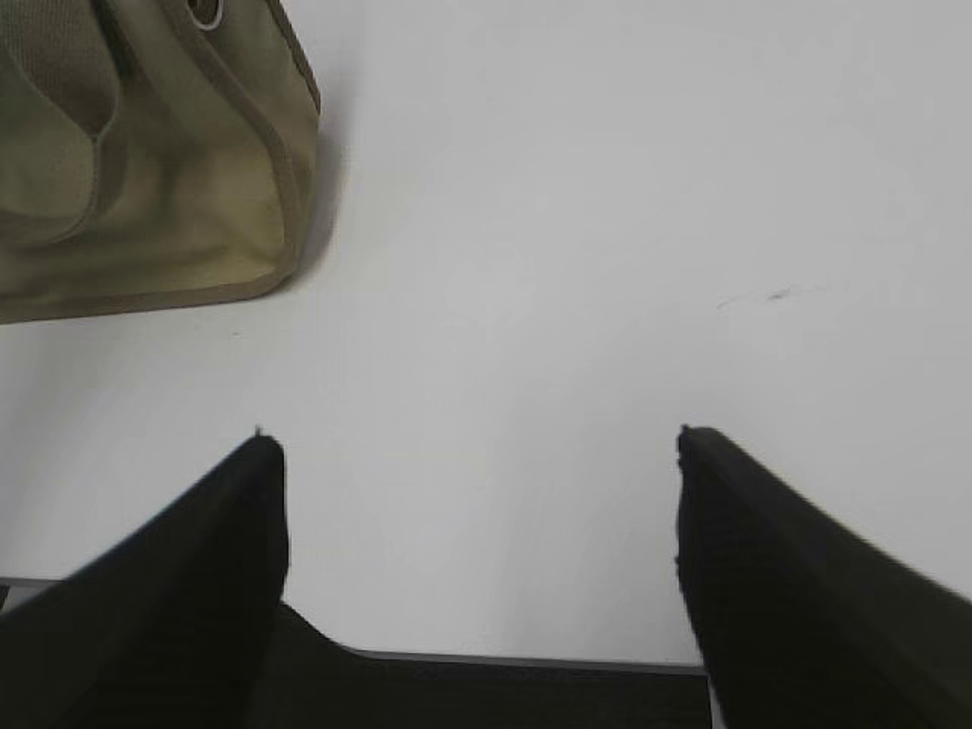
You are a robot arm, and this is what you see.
Seen from the wrist camera, the bag at pixel (160, 117) is offset from the fingertips by 151 millimeters left.
Aiming the end effector at the bag at pixel (160, 117) requires, in the camera image, a move up.
